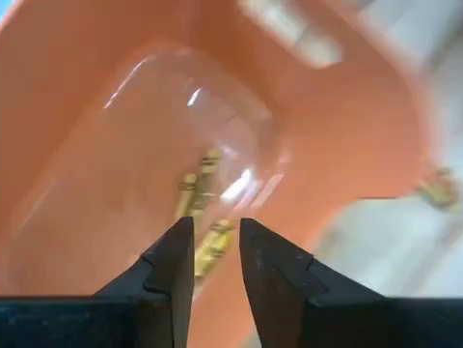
How far is the orange bin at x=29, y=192 from my fingertips? I need it in centimetres. Digits only.
17.4
